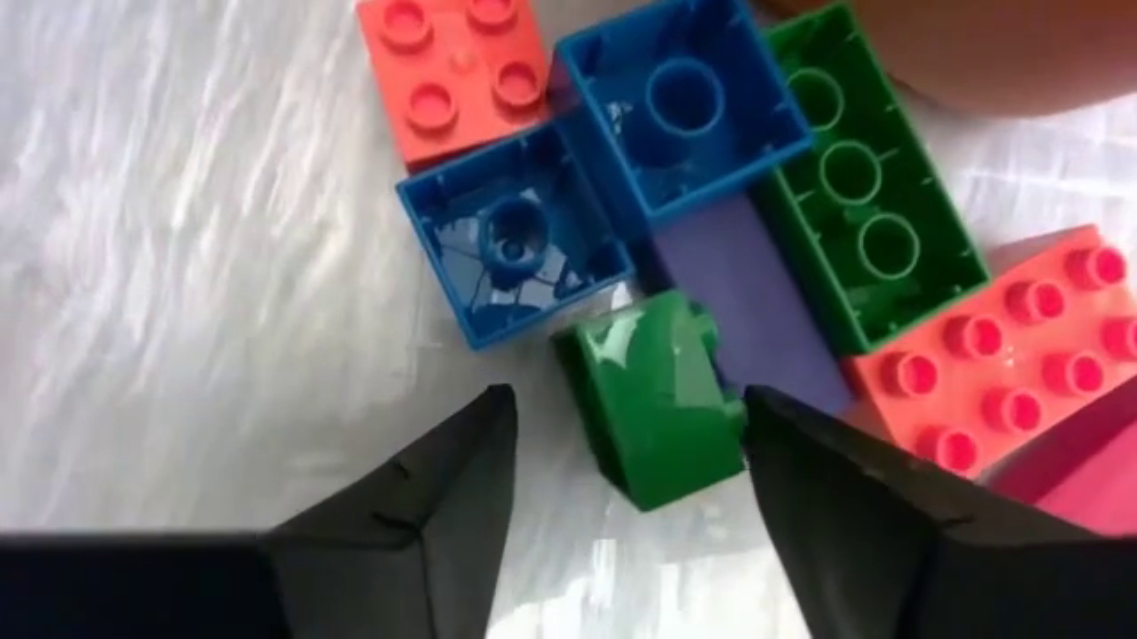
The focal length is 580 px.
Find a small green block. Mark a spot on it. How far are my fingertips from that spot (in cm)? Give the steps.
Where the fingertips would meet: at (623, 419), depth ≈ 10.9 cm
Small green block: at (654, 405), depth ≈ 9.6 cm
Ahead = object depth − fingertip depth = 9.6 − 10.9 = -1.3 cm
Right of the fingertips ≈ 0.4 cm
Down from the fingertips ≈ -0.4 cm
Distance = √(ahead² + right² + down²) = √((-1.3)² + 0.4² + (-0.4)²) = 1.4 cm
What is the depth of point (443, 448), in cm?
7.9
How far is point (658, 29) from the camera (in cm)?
9.9
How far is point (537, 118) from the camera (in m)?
0.108
